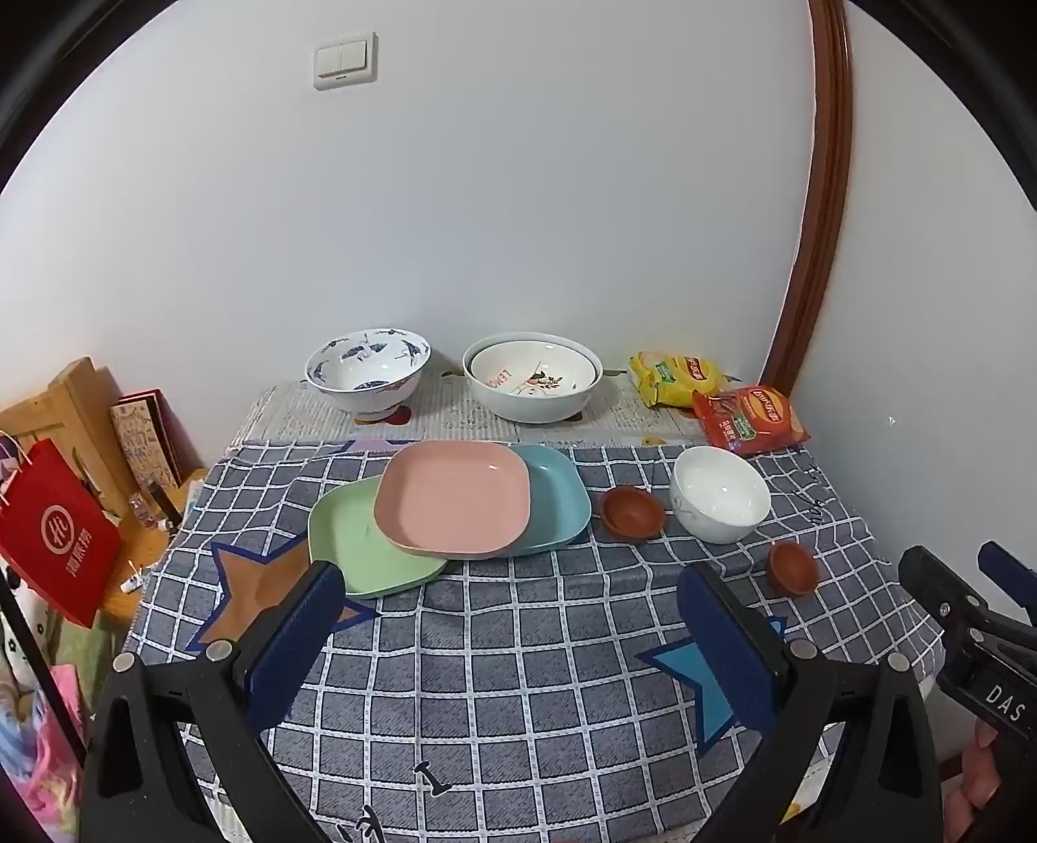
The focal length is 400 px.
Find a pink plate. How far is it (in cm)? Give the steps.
Position in the image: (448, 498)
Opposite edges: (375, 498), (529, 501)
Size in the image = √((529 − 375)² + (501 − 498)²) = 154 px
Physical size ≈ 14.5 cm
Depth = focal length × physical size ÷ size in the image = 400 × 14.5 ÷ 154 = 37.7 cm
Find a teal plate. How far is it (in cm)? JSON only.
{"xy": [559, 504], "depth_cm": 42.8}
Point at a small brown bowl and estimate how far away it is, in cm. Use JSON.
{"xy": [635, 516], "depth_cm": 41.5}
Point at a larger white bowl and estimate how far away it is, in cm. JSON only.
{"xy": [718, 496], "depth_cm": 42.5}
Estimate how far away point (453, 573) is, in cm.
35.4
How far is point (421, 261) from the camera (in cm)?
53.1
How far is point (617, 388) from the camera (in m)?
0.630
